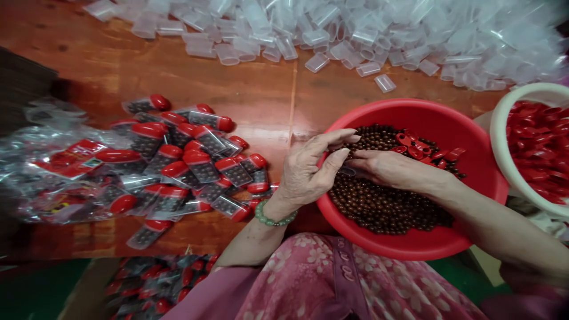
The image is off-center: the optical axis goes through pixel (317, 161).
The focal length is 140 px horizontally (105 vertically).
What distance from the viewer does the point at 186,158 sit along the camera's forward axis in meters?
0.24

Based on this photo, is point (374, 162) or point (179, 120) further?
point (179, 120)

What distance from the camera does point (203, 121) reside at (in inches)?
11.31

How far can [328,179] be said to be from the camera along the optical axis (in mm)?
147

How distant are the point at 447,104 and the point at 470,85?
0.10 metres

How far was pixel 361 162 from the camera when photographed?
230 mm

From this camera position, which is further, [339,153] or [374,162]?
[374,162]

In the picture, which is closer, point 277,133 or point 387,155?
point 387,155

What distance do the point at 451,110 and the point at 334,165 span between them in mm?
256

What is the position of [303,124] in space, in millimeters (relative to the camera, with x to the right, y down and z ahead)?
(-32, -111, 327)

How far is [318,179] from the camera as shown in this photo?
14.6cm

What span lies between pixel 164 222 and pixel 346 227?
0.33m

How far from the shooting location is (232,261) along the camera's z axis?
0.21 m

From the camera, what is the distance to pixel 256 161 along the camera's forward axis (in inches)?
10.84

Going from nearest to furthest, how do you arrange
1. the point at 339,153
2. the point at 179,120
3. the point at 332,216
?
the point at 339,153 → the point at 332,216 → the point at 179,120

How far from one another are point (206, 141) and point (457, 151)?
47.0 cm

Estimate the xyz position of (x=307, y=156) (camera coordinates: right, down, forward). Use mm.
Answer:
(-10, -6, 141)

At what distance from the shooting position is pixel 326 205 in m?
0.20

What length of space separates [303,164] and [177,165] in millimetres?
237

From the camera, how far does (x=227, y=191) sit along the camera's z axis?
27.7 centimetres

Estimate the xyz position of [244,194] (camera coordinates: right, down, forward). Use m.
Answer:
(-0.150, 0.090, 0.296)

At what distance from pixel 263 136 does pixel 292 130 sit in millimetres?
65

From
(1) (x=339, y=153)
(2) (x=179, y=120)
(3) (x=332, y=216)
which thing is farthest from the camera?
(2) (x=179, y=120)
